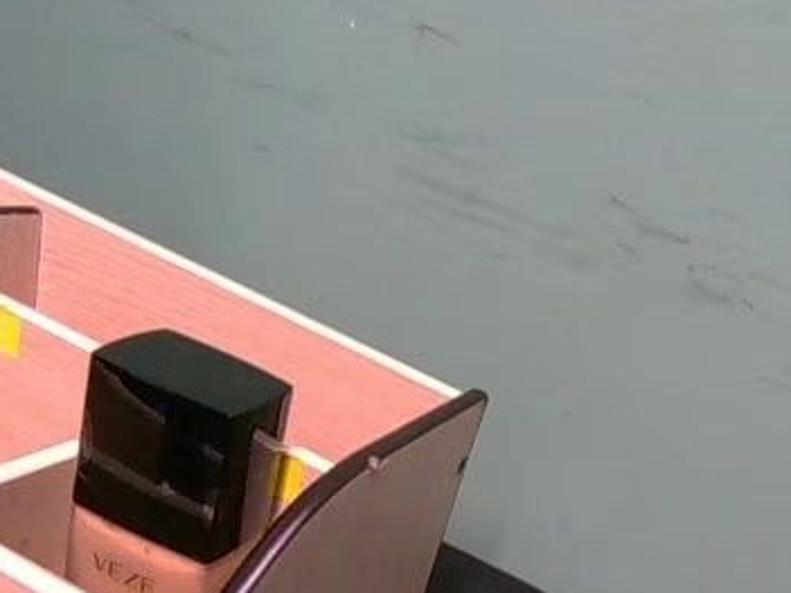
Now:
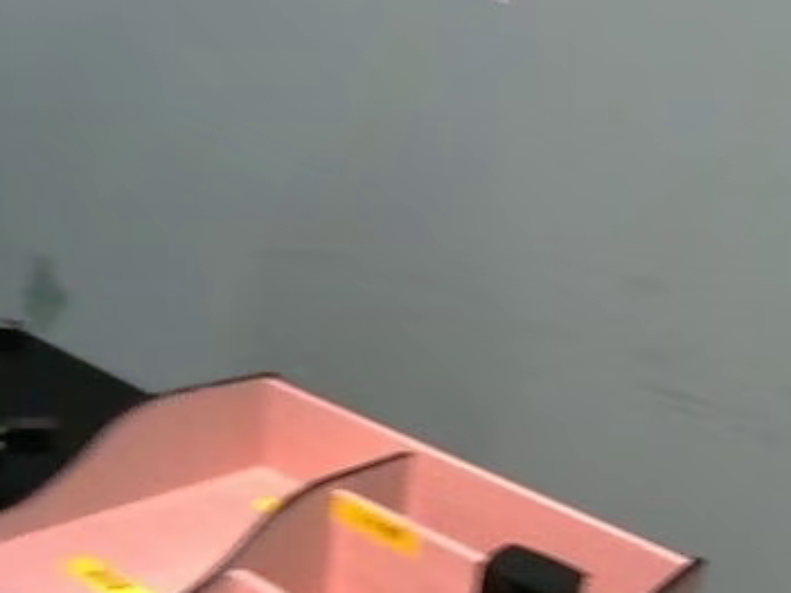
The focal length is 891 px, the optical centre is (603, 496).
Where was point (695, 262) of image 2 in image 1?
[497, 4]
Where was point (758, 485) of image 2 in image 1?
[560, 326]
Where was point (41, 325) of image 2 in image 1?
out of view
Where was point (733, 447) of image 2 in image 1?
[531, 272]
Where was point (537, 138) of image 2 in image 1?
out of view
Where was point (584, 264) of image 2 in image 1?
out of view
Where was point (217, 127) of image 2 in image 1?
out of view
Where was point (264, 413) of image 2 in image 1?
out of view
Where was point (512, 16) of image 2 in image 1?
out of view
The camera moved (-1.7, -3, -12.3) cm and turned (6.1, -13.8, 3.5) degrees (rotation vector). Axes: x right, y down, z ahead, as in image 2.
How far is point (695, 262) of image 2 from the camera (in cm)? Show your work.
In image 1: (497, 4)
Lens distortion: small
With the camera's turn undone = (497, 4) rotated by (-6.1, 13.8, -3.5) degrees = (687, 123)
Shift in y = 123 - 262 = -139 px
Pixels from centre = 123 - 496 = -373 px
Depth = (focal length · move down - pixels from centre · move ahead) / shift = (891 · (-3) - (-373) · (-12.3)) / (-139) = (-2673 - 4587.9) / (-139) = -7260.9 / (-139) = 52.2 cm
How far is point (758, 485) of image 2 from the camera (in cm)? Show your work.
In image 1: (560, 326)
Lens distortion: small
With the camera's turn undone = (560, 326) rotated by (-6.1, 13.8, -3.5) degrees = (768, 417)
Shift in y = 417 - 485 = -68 px
Pixels from centre = 417 - 496 = -79 px
Depth = (focal length · move down - pixels from centre · move ahead) / shift = (891 · (-3) - (-79) · (-12.3)) / (-68) = (-2673 - 971.7) / (-68) = -3644.7 / (-68) = 53.6 cm
